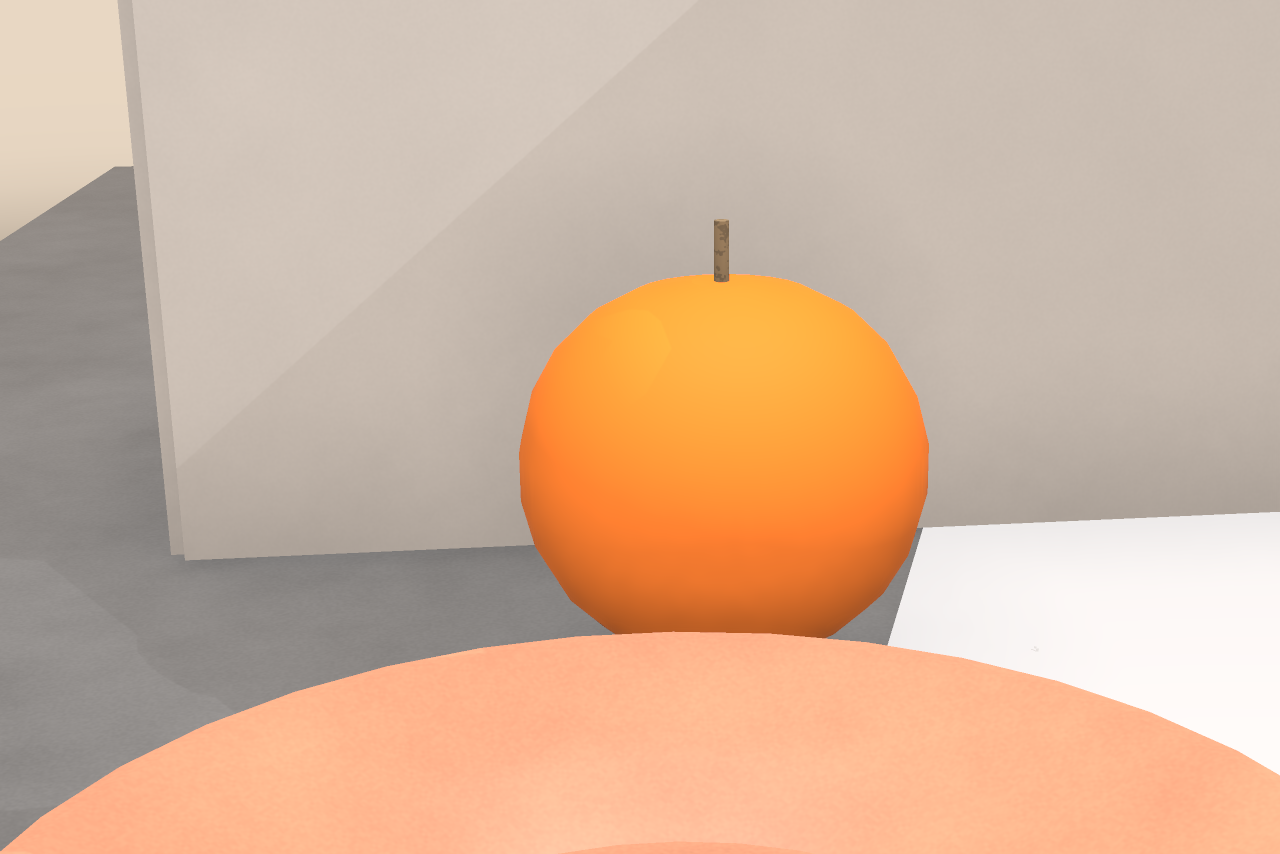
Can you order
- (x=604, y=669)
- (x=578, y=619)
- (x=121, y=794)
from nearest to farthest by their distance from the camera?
1. (x=121, y=794)
2. (x=604, y=669)
3. (x=578, y=619)

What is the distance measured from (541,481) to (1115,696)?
0.100 metres

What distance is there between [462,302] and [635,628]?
3.45 inches

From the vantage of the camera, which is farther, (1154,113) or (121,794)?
(1154,113)

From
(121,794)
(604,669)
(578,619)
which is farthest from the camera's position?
(578,619)

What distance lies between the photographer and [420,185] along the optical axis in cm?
35.3

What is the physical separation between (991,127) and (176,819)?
206 mm

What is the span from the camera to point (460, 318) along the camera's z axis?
361 millimetres

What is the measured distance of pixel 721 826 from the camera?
0.254 m

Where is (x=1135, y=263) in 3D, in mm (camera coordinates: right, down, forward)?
(98, -32, 368)

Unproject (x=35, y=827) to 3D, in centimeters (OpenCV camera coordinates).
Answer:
(-7.4, 4.9, 22.8)

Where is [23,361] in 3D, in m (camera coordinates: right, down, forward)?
(-0.176, -0.019, 0.532)

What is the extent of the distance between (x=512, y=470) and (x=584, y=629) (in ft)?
0.150

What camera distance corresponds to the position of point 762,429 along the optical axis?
28.5cm

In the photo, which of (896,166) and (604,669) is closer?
(604,669)

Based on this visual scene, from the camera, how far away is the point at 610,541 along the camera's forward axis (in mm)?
292

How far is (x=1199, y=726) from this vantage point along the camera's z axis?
0.292m

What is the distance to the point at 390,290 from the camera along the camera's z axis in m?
0.358

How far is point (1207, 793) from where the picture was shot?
0.236 metres

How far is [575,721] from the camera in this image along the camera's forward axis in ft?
0.877

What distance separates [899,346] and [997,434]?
0.028 metres

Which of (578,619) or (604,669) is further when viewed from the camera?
(578,619)

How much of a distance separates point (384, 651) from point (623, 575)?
58 mm
